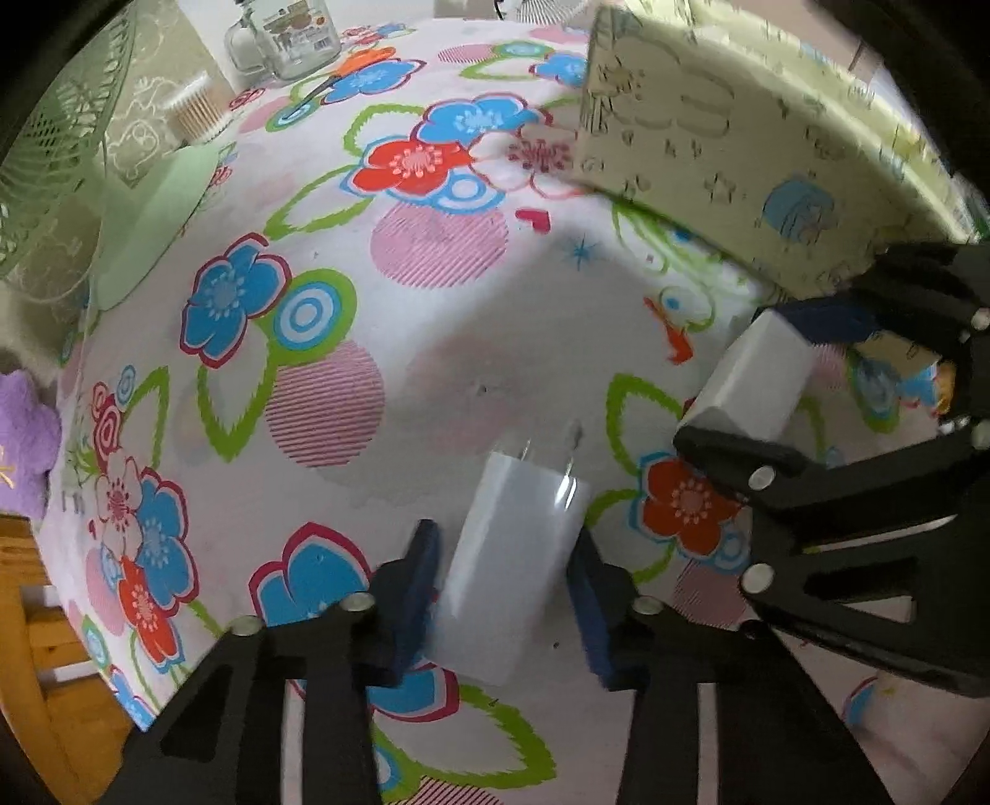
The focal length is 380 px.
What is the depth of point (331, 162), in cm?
17.2
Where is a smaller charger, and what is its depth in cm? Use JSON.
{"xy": [524, 521], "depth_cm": 8.6}
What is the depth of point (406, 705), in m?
0.118
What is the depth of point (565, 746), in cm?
11.2
